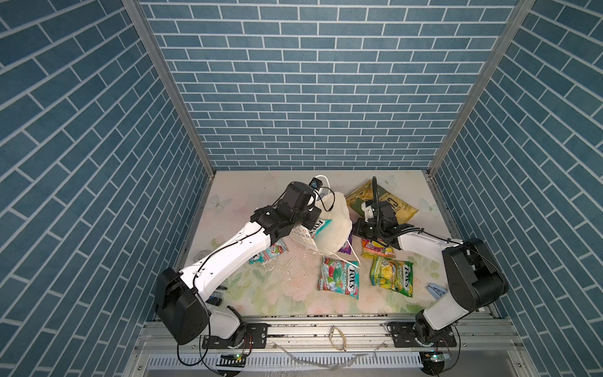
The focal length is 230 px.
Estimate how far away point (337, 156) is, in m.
1.19
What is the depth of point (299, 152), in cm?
118.3
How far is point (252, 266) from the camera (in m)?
0.91
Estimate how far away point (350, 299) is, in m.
0.83
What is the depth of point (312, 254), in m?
0.94
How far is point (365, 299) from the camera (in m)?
0.83
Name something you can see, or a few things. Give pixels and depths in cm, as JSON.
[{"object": "green Fox's mint candy bag", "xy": [279, 248], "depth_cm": 92.7}, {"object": "teal snack packet in bag", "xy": [338, 276], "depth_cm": 84.1}]
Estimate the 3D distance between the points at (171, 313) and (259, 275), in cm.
46.1
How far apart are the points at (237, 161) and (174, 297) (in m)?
0.87
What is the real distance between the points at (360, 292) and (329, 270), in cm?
13.6
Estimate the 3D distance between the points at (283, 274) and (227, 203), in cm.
45.0
